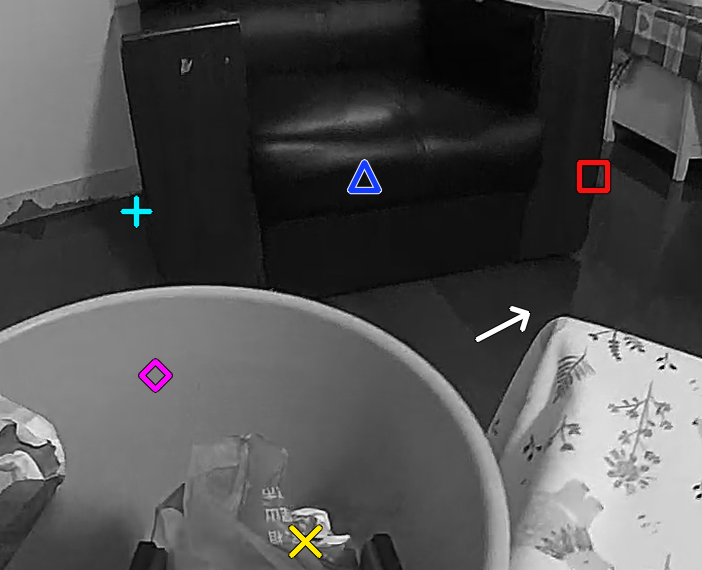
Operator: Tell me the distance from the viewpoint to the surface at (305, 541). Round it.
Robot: ~0.11 meters
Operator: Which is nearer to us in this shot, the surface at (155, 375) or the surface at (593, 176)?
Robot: the surface at (155, 375)
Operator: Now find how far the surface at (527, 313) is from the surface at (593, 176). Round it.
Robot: ~0.33 meters
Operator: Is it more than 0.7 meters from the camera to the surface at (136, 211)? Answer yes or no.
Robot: yes
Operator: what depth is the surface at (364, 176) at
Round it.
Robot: ~1.06 meters
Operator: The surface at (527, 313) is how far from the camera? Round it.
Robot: ~1.19 meters
